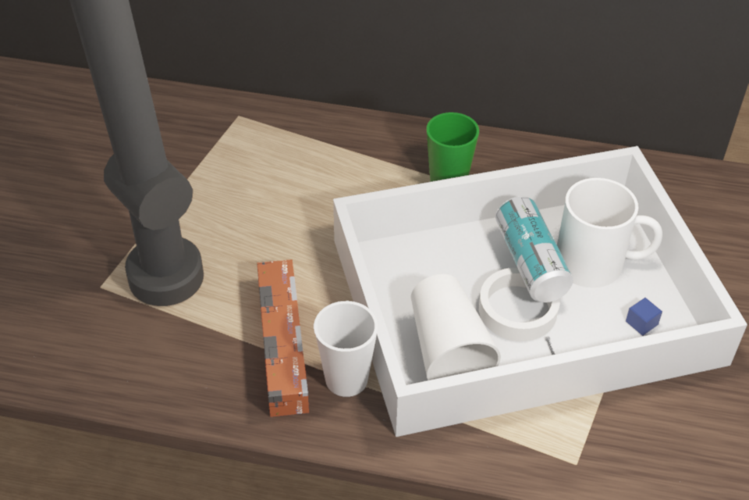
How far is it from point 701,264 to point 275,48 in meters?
0.859

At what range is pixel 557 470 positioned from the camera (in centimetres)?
118.3

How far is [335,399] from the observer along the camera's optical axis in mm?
1241

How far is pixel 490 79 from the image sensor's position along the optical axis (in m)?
1.801

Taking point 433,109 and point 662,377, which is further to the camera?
point 433,109

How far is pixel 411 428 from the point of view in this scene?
1204 millimetres

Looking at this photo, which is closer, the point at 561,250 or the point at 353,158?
the point at 561,250

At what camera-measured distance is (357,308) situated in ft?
3.973

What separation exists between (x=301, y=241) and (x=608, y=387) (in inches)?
16.62

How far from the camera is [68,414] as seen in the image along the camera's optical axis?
122.5cm

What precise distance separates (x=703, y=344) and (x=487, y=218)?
0.330m

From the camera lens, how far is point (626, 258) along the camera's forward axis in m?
1.385

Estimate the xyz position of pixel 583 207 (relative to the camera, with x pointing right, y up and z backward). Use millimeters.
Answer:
(257, 52, -1362)

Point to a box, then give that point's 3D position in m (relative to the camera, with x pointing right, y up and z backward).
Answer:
[282, 339], at (-0.103, -0.101, -1.247)

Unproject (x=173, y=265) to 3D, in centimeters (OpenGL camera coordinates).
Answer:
(-23.7, -1.8, -130.8)

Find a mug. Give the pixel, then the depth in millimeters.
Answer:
(601, 245), 1296 millimeters

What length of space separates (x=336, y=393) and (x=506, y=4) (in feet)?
2.426

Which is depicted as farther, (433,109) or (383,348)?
(433,109)

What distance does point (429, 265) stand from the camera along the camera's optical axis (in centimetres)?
137.4
